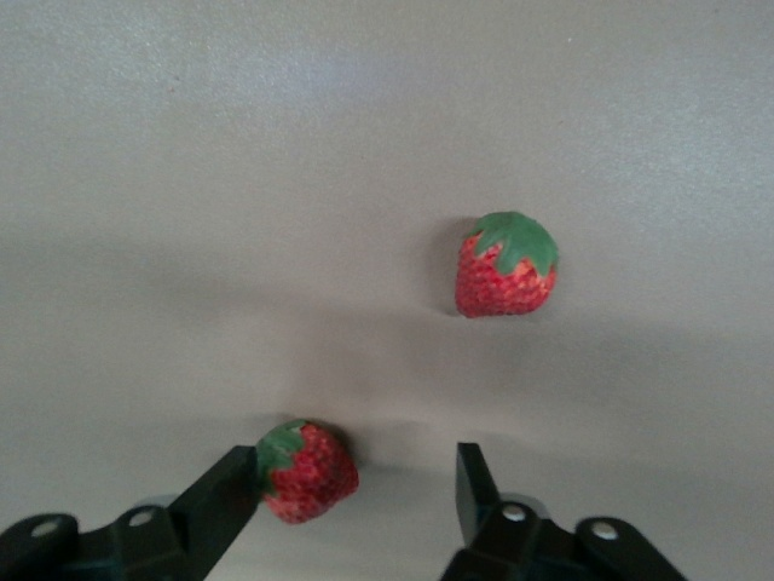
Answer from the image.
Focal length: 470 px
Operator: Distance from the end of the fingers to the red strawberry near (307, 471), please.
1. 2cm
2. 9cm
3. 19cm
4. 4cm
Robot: 1
